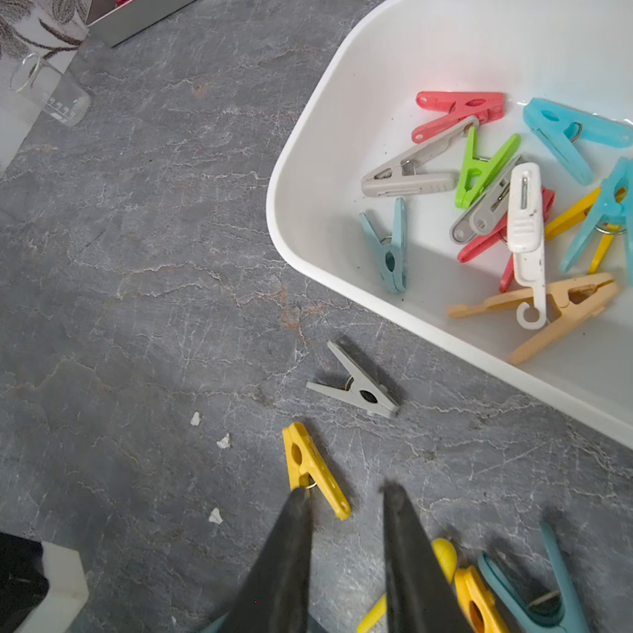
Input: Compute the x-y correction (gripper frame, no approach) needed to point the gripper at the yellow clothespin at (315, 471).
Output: 0.5 inches left, then 3.5 inches down.
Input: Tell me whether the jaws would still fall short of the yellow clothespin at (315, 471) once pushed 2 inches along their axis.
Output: Yes.
